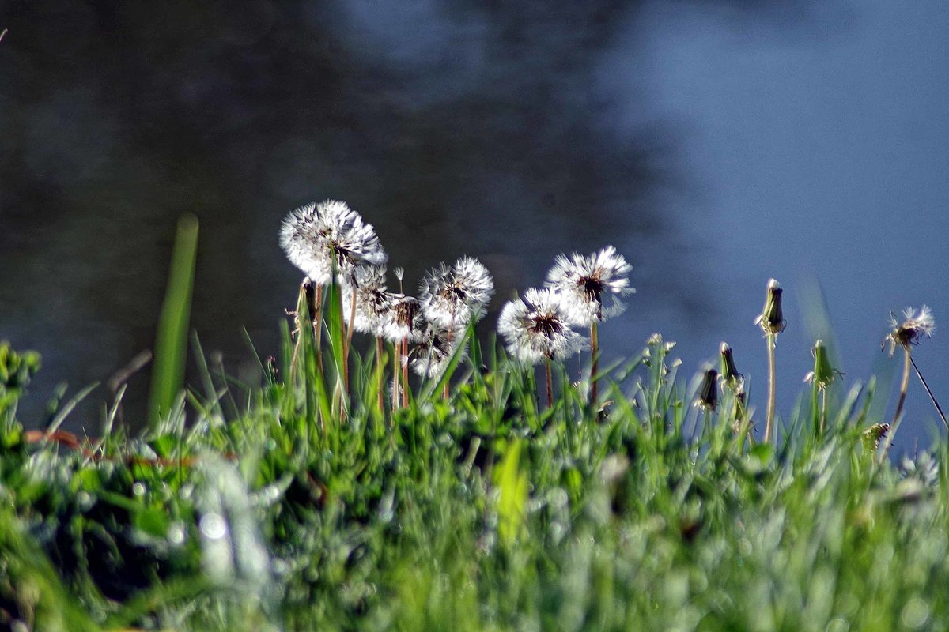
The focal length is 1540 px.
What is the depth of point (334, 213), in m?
0.660
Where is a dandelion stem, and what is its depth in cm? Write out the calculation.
Pixel: (770, 388)
Opposite edges: (768, 442), (772, 332)
Size in the image = √((772 - 768)² + (442 - 332)²) = 110 px
True size ≈ 4.6 cm
Distance from the camera = focal length × true size / size in the image = 1540 × 4.6 / 110 = 64.4 cm
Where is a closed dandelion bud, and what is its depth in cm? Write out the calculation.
Pixel: (772, 311)
Opposite edges: (769, 333), (774, 280)
Size in the image = √((774 - 769)² + (333 - 280)²) = 53 px
True size ≈ 2.2 cm
Distance from the camera = focal length × true size / size in the image = 1540 × 2.2 / 53 = 63.9 cm
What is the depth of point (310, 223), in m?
0.669
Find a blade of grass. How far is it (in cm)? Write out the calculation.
Pixel: (172, 323)
Opposite edges: (156, 426), (190, 215)
Size in the image = √((190 - 156)² + (426 - 215)²) = 214 px
True size ≈ 7.5 cm
Distance from the camera = focal length × true size / size in the image = 1540 × 7.5 / 214 = 54.0 cm
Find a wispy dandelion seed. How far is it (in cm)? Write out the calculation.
Pixel: (329, 241)
Opposite edges: (280, 231), (384, 251)
Size in the image = √((384 - 280)² + (251 - 231)²) = 106 px
True size ≈ 4.6 cm
Distance from the camera = focal length × true size / size in the image = 1540 × 4.6 / 106 = 66.8 cm
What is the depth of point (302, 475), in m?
0.493
